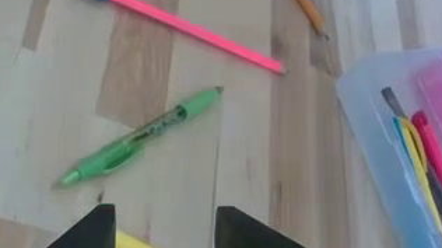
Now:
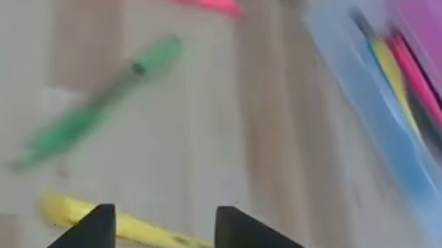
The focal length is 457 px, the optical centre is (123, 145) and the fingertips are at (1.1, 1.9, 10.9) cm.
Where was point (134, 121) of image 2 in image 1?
[172, 160]
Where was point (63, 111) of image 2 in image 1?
[109, 140]
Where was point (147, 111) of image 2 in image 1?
[184, 152]
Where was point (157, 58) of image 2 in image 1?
[199, 103]
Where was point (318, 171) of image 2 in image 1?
[334, 236]
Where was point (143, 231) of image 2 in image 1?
out of view
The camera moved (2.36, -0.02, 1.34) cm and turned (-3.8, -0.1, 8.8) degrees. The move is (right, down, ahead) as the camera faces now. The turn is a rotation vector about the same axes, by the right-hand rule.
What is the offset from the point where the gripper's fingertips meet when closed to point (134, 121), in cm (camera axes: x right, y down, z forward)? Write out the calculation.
Same point in image 1: (172, 160)
Lens distortion: small
Corrected for the turn = (172, 160) rotated by (3.8, 0.1, -8.8) degrees = (172, 122)
Shift in x = 172 − 134 = 38 px
Pixels from centre = 172 − 123 = 49 px
Depth = (focal length × move right − pixels from centre × move ahead) / shift = (457 × 2.36 − 49 × 1.34) / 38 = (1078.52 − 65.66) / 38 = 1012.86 / 38 = 26.7 cm
Right of the camera = (x − centre x) × depth / focal length = (134 − 123) × 26.7 / 457 = 0.6 cm
Down from the camera = (y − centre y) × depth / focal length = (121 − 145) × 26.7 / 457 = -1.4 cm
From the fingertips = (right, down, depth) − fingertips = (0.6, -1.4, 26.7) − (1.1, 1.9, 10.9) = (-0.5, -3.3, 15.8) cm
Between the fingers? no
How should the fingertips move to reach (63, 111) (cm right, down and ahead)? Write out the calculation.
Same point in image 1: (109, 140)
Lens distortion: small
Corrected for the turn = (109, 140) rotated by (3.8, 0.1, -8.8) degrees = (107, 112)
Shift in x = 107 − 63 = 44 px
Pixels from centre = 107 − 123 = -16 px
Depth = (focal length × move right − pixels from centre × move ahead) / shift = (457 × 2.36 − (-16) × 1.34) / 44 = (1078.52 − (-21.44)) / 44 = 1099.96 / 44 = 25.0 cm
Right of the camera = (x − centre x) × depth / focal length = (63 − 123) × 25.0 / 457 = -3.3 cm
Down from the camera = (y − centre y) × depth / focal length = (111 − 145) × 25.0 / 457 = -1.9 cm
From the fingertips = (right, down, depth) − fingertips = (-3.3, -1.9, 25.0) − (1.1, 1.9, 10.9) = (-4.4, -3.8, 14.1) cm
Between the fingers? no
